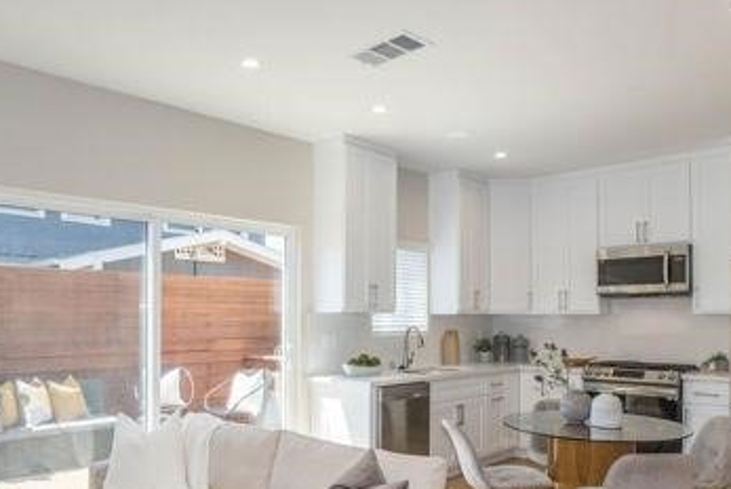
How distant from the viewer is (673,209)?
6235mm

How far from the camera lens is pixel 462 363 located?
683 centimetres

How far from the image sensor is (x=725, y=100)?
15.6 feet

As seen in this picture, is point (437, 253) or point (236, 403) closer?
point (236, 403)

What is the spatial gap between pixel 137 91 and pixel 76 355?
1775 millimetres

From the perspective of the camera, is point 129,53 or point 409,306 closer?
point 129,53

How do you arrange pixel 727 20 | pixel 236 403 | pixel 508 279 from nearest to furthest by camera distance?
pixel 727 20 → pixel 236 403 → pixel 508 279

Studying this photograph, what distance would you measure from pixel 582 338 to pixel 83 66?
17.7ft

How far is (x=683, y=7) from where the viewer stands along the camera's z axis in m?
3.36

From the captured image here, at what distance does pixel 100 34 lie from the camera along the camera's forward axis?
3.40 meters

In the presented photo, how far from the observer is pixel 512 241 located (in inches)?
277

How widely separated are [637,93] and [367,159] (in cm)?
203

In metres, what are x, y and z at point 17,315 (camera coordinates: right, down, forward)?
(-2.14, 0.43, 3.72)

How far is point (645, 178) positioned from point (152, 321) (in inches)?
184

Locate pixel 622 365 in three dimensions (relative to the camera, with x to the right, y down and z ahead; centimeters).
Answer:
(230, 113, 606)

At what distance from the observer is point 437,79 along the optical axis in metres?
4.17

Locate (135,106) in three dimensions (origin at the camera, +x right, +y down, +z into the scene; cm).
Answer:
(-156, -92, 434)

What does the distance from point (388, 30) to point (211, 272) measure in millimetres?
2255

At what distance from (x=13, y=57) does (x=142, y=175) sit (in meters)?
1.04

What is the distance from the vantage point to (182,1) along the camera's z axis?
310 centimetres

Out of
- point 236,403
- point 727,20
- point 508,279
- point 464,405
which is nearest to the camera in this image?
point 727,20

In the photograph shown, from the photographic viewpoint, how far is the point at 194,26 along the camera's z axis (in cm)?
335

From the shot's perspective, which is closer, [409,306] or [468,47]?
[468,47]
